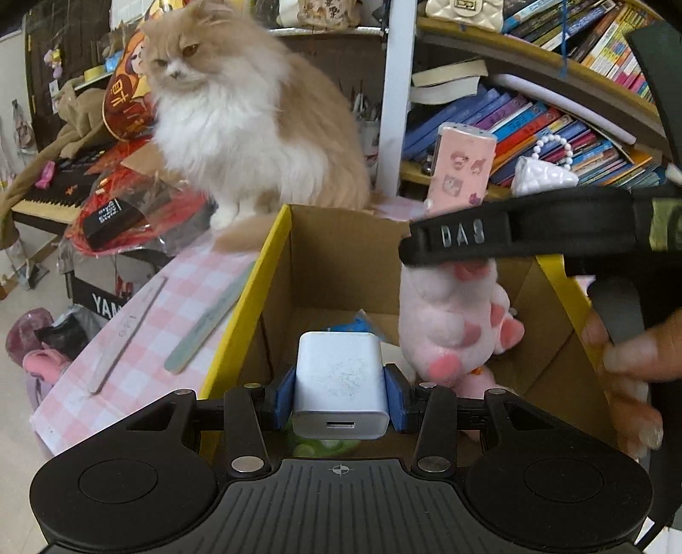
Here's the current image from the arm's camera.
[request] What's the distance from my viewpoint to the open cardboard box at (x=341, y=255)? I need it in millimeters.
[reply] 281 millimeters.
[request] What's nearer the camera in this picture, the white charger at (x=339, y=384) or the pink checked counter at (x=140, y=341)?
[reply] The white charger.
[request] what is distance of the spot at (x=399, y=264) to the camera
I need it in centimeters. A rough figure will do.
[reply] 28 centimeters.
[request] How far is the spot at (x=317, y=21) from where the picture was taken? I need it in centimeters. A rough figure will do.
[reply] 37 centimeters.
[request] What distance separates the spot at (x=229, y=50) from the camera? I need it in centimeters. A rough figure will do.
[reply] 24 centimeters.
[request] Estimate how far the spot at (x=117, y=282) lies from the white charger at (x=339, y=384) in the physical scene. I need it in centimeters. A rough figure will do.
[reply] 123 centimeters.
